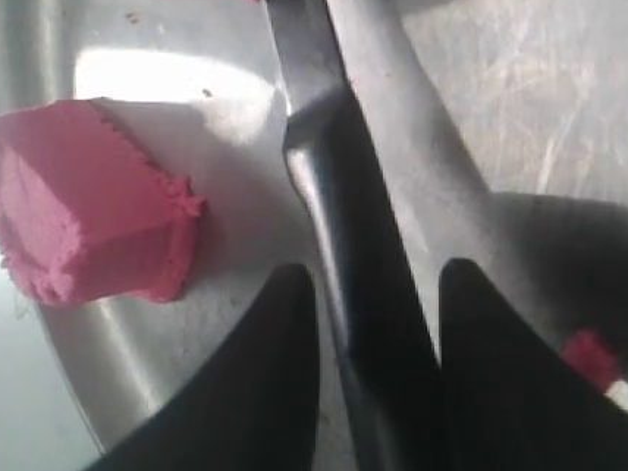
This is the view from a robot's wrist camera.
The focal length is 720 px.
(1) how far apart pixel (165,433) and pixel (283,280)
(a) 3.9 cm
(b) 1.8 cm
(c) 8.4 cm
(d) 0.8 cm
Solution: a
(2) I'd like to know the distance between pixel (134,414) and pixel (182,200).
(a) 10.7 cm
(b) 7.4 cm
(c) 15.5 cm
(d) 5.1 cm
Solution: b
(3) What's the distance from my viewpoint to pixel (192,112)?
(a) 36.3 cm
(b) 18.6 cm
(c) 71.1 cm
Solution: b
